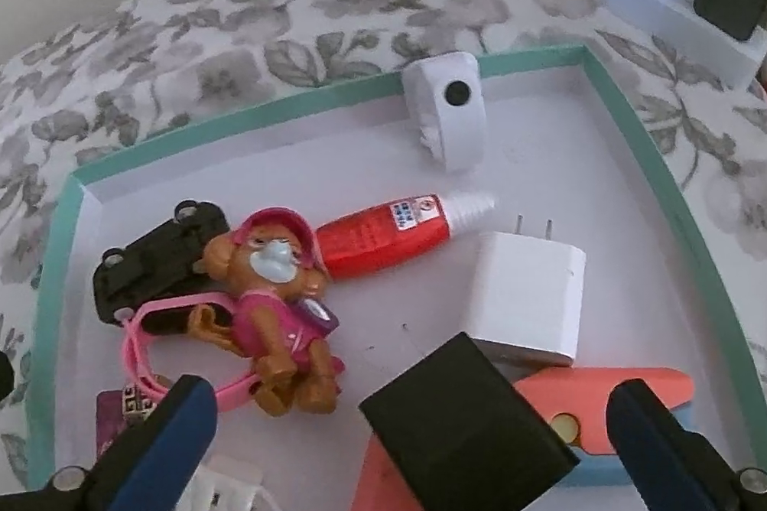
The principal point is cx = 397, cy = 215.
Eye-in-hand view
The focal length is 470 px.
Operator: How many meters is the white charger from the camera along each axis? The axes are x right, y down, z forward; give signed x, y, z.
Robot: (0.040, 0.020, 0.154)
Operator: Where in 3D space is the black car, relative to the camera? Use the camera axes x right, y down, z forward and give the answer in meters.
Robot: (-0.107, 0.009, 0.180)
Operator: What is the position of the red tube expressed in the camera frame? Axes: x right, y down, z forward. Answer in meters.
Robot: (-0.006, -0.005, 0.181)
